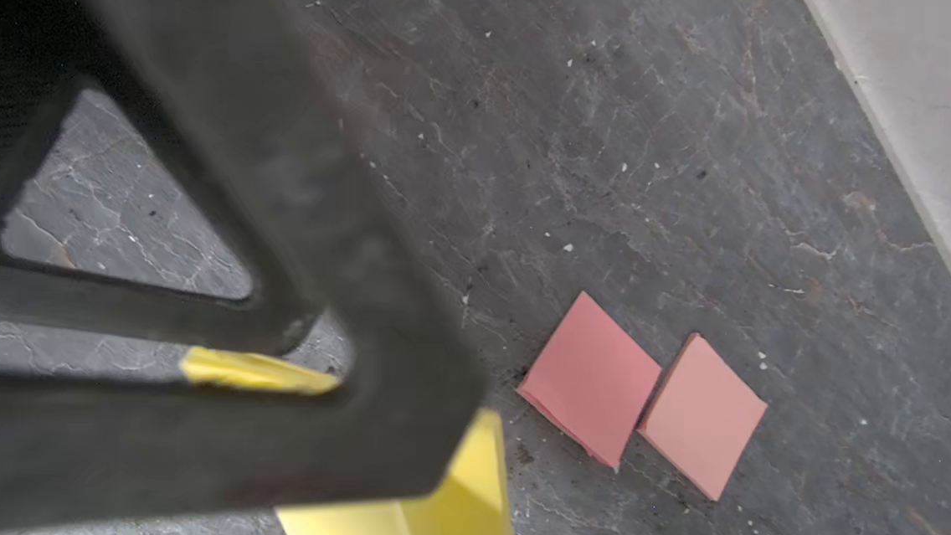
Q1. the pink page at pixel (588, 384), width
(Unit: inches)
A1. 3.0 in

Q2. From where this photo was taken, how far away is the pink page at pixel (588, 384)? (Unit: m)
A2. 0.354 m

